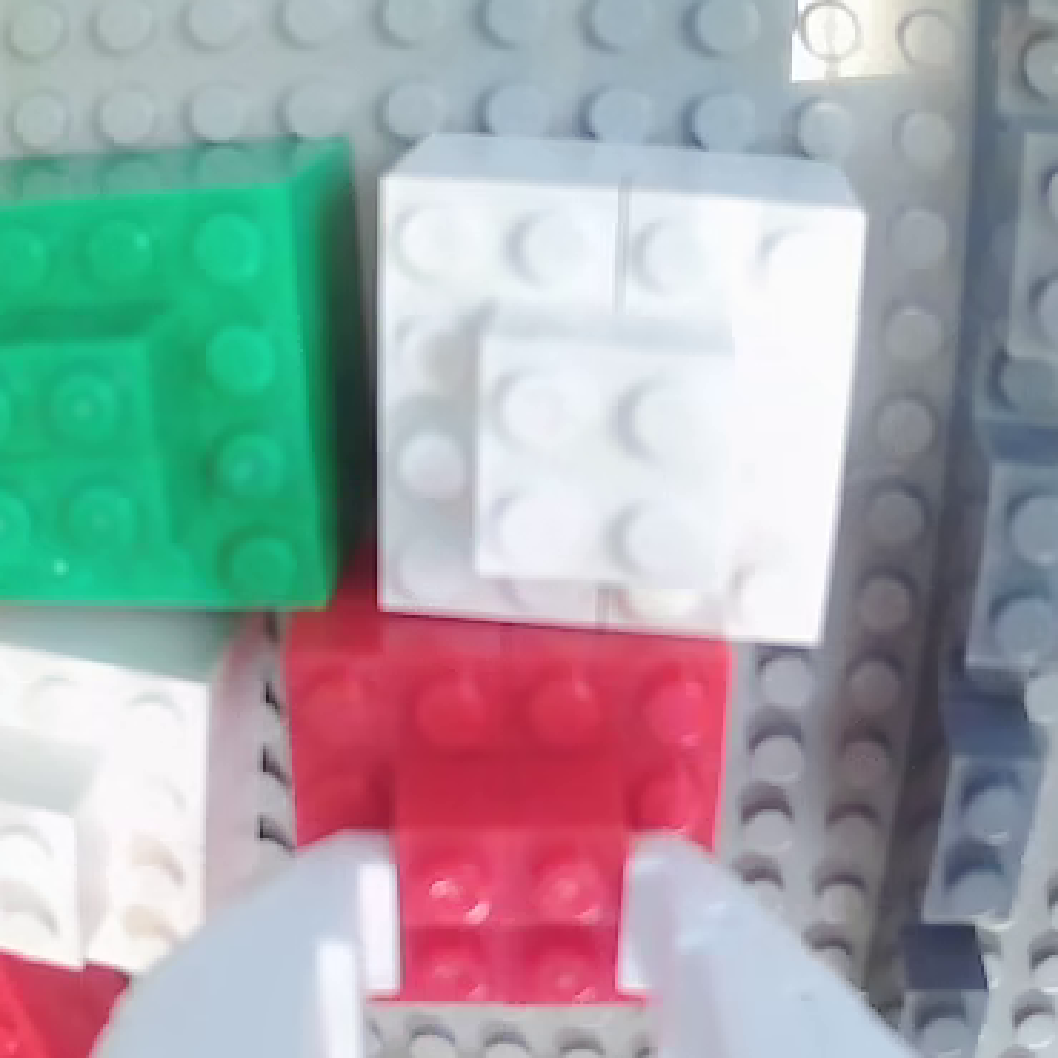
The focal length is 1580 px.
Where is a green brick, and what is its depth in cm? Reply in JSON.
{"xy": [132, 327], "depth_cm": 10.6}
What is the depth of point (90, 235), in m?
0.106
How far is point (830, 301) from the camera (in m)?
0.102
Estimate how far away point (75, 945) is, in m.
0.127
